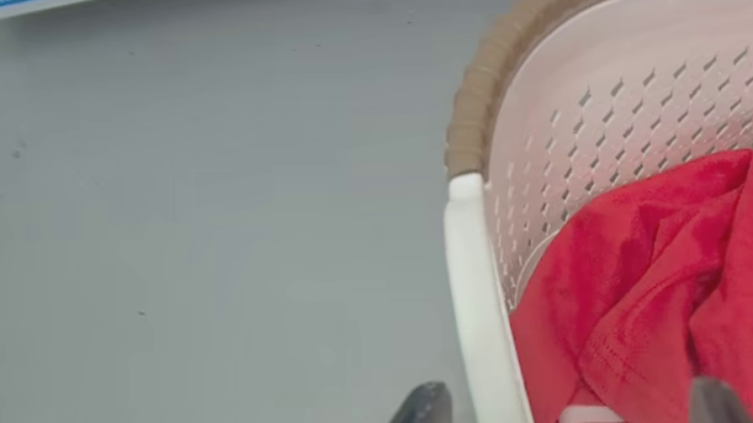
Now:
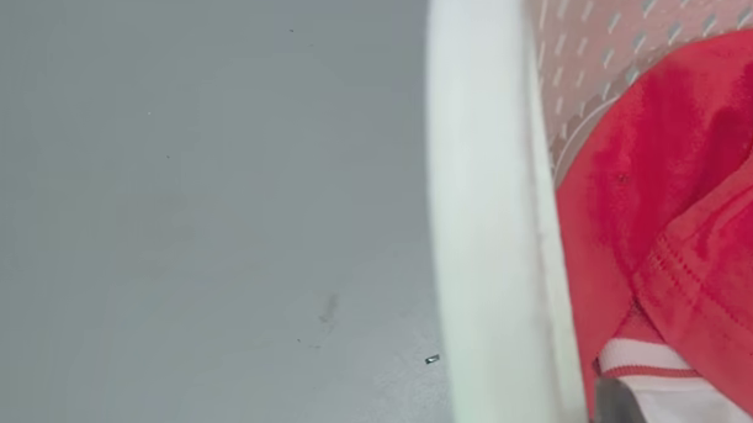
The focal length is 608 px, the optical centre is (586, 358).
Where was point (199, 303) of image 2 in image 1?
[265, 411]
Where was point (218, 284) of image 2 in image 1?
[278, 395]
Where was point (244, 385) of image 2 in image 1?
out of view
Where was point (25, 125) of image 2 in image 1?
[128, 293]
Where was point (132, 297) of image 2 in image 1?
[215, 412]
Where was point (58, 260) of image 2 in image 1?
[159, 390]
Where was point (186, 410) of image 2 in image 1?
out of view
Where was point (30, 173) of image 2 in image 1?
[133, 328]
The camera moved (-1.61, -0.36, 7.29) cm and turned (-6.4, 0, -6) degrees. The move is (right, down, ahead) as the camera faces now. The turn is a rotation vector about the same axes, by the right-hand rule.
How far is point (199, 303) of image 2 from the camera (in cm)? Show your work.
Same point in image 1: (265, 411)
Lens distortion: small
Corrected for the turn = (265, 411) rotated by (6.4, 0, 6) degrees = (265, 309)
Shift in x = 265 - 199 = 66 px
Pixels from centre = 265 - 586 = -321 px
Depth = (focal length * move right - pixels from centre * move ahead) / shift = (608 * (-1.61) - (-321) * 7.29) / 66 = (-978.88 - (-2340.09)) / 66 = 1361.21 / 66 = 20.6 cm
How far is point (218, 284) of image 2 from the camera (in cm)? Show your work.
Same point in image 1: (278, 395)
Lens distortion: small
Corrected for the turn = (278, 395) rotated by (6.4, 0, 6) degrees = (279, 295)
Shift in x = 279 - 218 = 61 px
Pixels from centre = 279 - 586 = -307 px
Depth = (focal length * move right - pixels from centre * move ahead) / shift = (608 * (-1.61) - (-307) * 7.29) / 61 = (-978.88 - (-2238.03)) / 61 = 1259.15 / 61 = 20.6 cm
